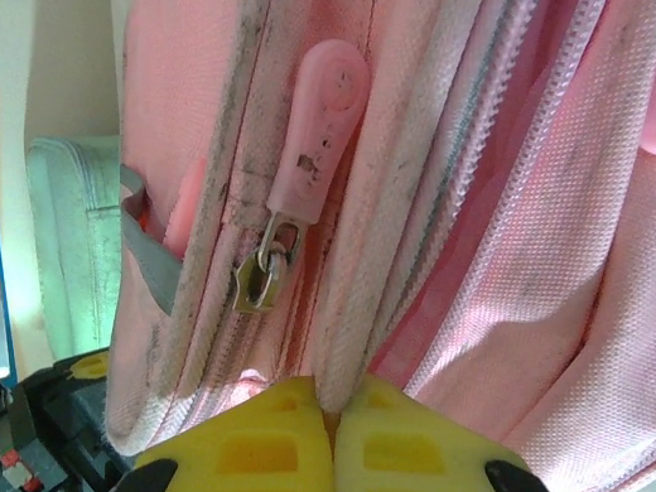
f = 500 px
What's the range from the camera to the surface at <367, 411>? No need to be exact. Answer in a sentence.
In this image, the depth of the surface at <367, 411> is roughly 8 centimeters.
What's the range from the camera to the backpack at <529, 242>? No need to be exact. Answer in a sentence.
In this image, the depth of the backpack at <529, 242> is roughly 9 centimeters.
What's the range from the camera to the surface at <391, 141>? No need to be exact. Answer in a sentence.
In this image, the depth of the surface at <391, 141> is roughly 7 centimeters.
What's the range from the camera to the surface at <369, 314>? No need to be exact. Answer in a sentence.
In this image, the depth of the surface at <369, 314> is roughly 8 centimeters.
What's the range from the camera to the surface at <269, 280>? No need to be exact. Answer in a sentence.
In this image, the depth of the surface at <269, 280> is roughly 9 centimeters.
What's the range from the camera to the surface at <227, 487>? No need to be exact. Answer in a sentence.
In this image, the depth of the surface at <227, 487> is roughly 6 centimeters.
